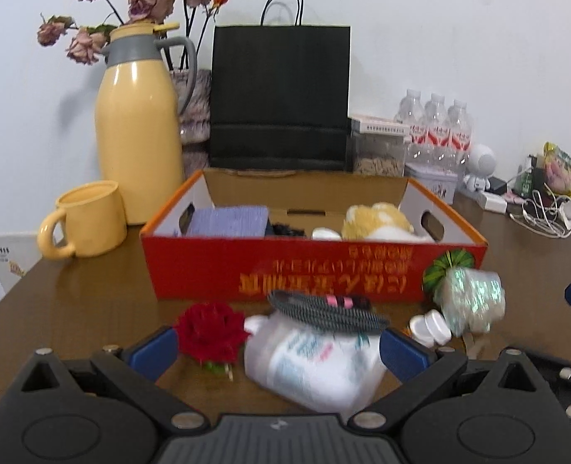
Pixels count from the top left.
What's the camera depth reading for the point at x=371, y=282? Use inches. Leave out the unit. 10.7
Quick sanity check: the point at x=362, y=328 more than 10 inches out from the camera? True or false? false
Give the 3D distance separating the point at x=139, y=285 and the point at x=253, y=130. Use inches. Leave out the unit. 14.4
